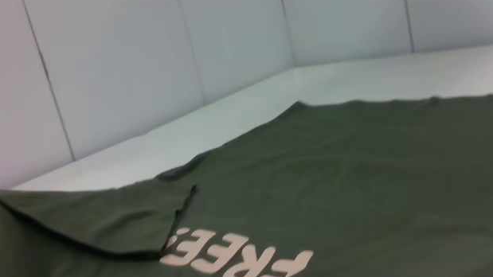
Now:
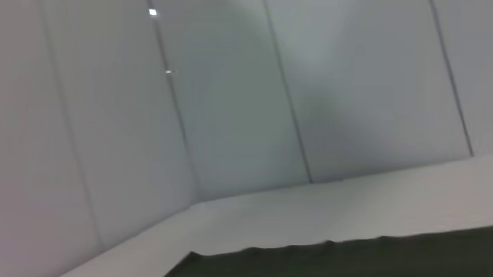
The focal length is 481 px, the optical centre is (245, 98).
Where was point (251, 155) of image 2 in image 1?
[353, 20]
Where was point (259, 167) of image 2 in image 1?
[361, 32]
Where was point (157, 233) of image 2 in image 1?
[260, 89]
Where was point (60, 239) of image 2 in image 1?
[176, 87]
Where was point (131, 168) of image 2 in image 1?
[235, 28]
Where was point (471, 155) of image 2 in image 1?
out of view
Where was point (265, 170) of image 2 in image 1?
[367, 36]
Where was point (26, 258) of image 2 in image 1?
[149, 100]
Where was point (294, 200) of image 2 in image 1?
[397, 64]
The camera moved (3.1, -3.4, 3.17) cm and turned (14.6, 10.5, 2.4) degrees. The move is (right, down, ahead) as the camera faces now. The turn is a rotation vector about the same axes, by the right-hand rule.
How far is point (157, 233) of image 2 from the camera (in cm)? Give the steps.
In image 1: (260, 89)
Lens distortion: small
Without the rotation = (260, 89) rotated by (-14.6, -10.5, -2.4) degrees = (172, 216)
Disparity in y = 216 - 233 = -17 px
Pixels from centre = 216 - 98 = 118 px
Depth = (focal length × move down - pixels from centre × move ahead) / disparity = (481 × (-3.4) - 118 × 3.17) / (-17) = (-1635.4 - 374.06) / (-17) = -2009.46 / (-17) = 118.2 cm
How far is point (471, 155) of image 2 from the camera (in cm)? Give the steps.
In image 1: out of view, so can't triangulate
Estimated depth ≈ 105.0 cm
